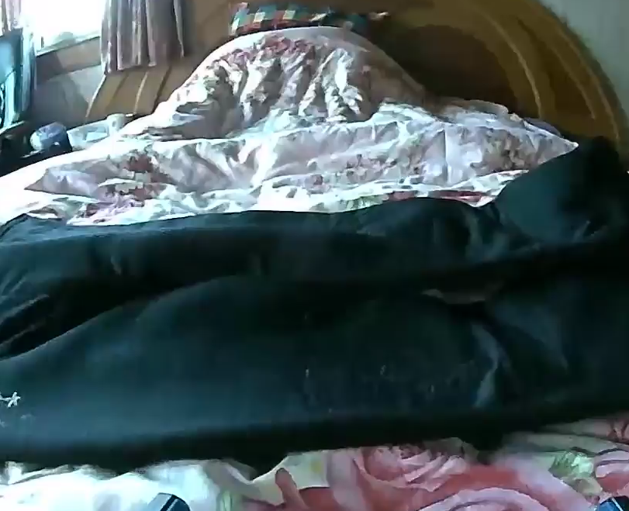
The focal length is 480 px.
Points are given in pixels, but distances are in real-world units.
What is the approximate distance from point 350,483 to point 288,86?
4.195ft

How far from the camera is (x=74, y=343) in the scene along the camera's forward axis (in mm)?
325

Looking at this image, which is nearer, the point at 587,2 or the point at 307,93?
the point at 307,93

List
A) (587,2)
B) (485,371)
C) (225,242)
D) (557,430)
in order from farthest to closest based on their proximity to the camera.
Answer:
1. (587,2)
2. (225,242)
3. (485,371)
4. (557,430)

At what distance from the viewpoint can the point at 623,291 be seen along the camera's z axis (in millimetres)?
319

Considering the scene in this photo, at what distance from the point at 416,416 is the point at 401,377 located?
0.116ft

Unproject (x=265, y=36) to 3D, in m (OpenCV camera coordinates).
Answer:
(-0.177, -0.710, 1.429)

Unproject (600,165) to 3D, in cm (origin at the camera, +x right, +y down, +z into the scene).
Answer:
(27.2, -10.2, 40.5)

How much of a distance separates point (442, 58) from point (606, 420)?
170.0cm

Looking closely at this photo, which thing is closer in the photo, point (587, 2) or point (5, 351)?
point (5, 351)

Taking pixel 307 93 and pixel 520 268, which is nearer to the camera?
pixel 520 268

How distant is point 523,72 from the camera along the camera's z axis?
1666mm

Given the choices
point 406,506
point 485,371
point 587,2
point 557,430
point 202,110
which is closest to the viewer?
point 406,506

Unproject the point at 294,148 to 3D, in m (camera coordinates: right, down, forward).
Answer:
(-0.034, -0.167, 0.735)

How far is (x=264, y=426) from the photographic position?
9.36 inches

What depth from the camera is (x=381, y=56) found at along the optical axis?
1466mm

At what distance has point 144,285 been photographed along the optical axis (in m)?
0.384

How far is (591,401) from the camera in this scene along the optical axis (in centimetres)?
23.5

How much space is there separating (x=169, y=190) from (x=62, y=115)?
159.2 centimetres

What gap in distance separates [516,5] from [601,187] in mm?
1578

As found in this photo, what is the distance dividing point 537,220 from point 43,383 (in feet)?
1.398

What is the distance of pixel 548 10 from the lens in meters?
1.569

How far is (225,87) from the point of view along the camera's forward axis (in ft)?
4.396
